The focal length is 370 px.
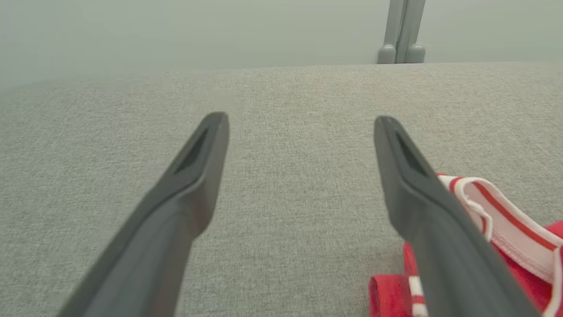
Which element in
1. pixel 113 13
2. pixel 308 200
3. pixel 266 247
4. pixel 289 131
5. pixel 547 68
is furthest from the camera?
pixel 113 13

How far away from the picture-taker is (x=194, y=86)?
38.5 cm

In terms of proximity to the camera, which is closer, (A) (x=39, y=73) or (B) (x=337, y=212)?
(B) (x=337, y=212)

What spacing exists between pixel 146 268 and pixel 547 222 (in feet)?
0.863

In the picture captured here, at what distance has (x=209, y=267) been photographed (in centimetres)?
21.9

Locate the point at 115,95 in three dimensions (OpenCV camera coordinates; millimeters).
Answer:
(-170, -65, 372)

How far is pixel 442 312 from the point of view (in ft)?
0.222

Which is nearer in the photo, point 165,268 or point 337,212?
point 165,268

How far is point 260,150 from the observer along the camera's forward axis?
294 millimetres

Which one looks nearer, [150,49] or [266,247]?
[266,247]

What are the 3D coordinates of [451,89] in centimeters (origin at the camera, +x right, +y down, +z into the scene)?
(17.9, -7.3, 37.6)

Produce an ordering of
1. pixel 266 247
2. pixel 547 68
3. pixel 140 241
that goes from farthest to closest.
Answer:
pixel 547 68 > pixel 266 247 > pixel 140 241

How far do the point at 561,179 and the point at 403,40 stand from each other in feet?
1.965

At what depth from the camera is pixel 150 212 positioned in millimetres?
74

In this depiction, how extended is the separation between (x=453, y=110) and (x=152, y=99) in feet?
0.954

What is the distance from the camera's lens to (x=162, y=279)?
0.228 ft

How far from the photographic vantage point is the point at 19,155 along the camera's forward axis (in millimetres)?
301

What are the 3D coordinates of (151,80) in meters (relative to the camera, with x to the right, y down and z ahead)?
(-0.144, -0.087, 0.401)

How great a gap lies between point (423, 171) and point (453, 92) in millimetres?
327

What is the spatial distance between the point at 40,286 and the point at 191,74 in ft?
0.848

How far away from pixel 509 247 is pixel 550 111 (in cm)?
22.2

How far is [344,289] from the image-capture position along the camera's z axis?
0.210m

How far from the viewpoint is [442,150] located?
291mm
